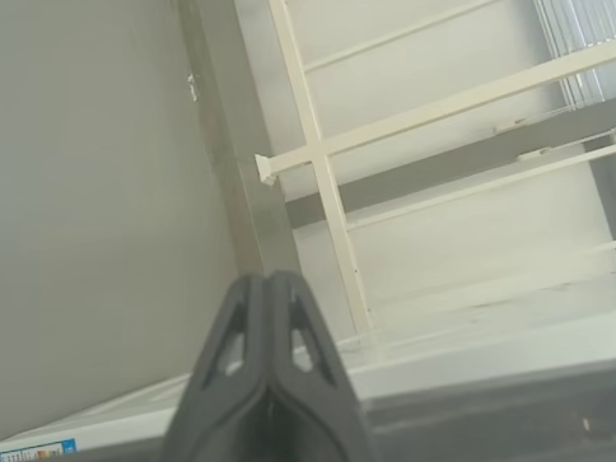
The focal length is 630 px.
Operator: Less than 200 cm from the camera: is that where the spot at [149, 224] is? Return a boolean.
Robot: true
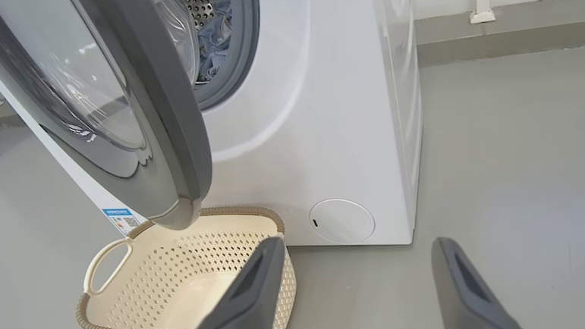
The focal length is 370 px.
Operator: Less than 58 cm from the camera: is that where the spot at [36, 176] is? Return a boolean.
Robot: false
